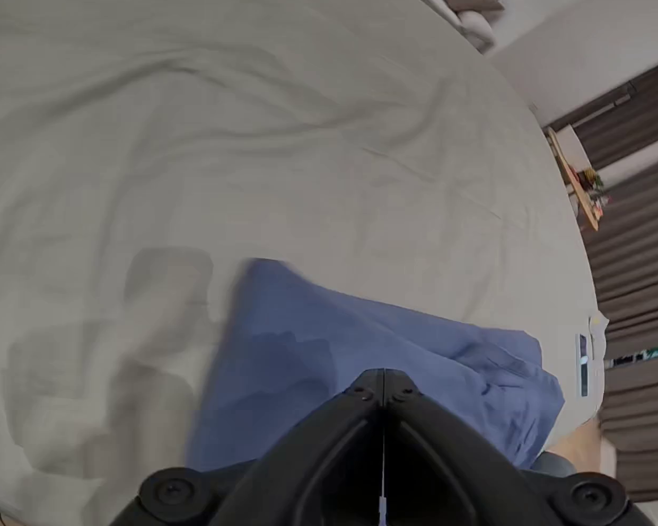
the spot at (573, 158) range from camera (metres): 1.411
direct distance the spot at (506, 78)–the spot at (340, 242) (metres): 2.058
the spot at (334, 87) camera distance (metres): 0.270
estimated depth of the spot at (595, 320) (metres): 0.588
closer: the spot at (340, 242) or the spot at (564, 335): spot at (340, 242)
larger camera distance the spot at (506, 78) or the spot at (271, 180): spot at (506, 78)
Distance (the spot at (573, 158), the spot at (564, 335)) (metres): 1.670
